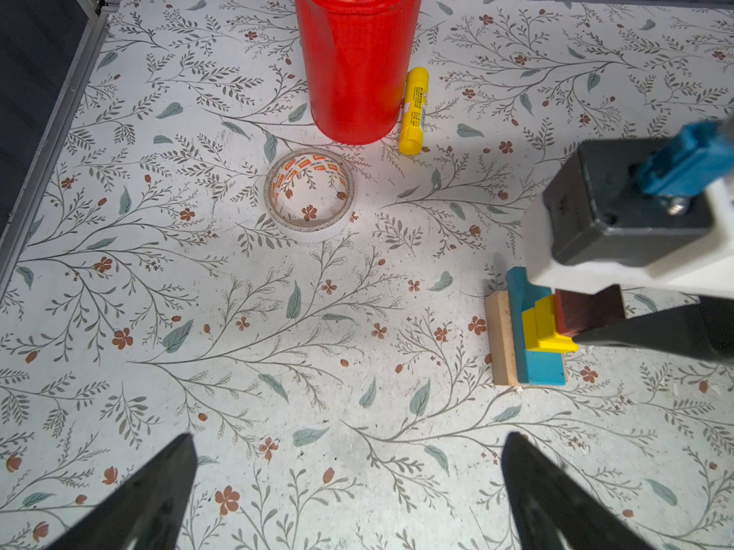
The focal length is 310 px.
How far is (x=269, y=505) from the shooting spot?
244 mm

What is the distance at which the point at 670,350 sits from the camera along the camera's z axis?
0.146 meters

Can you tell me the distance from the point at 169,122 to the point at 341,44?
230mm

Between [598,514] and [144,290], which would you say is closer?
[598,514]

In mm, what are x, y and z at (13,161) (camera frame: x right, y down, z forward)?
(-433, -130, 350)

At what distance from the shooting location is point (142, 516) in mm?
68

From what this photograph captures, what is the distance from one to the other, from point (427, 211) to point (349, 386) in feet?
0.608

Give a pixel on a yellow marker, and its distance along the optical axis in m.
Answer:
[413, 112], 0.341 m

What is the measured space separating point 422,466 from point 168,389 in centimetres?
22.8

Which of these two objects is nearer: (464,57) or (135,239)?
(135,239)

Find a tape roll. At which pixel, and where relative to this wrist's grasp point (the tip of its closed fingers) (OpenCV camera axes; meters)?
[310,193], offset (-0.055, -0.133, 0.237)

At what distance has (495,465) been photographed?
26.6cm

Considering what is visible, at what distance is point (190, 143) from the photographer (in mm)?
340

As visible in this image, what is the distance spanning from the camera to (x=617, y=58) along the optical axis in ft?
1.378

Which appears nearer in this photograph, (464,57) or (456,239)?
(456,239)

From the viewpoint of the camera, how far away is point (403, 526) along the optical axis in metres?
0.248

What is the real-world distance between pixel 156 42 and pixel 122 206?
0.224 m

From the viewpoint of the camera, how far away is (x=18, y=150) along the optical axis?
0.356 meters

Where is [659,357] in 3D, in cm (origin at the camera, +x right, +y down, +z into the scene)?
(27.0, 7.2, 30.4)
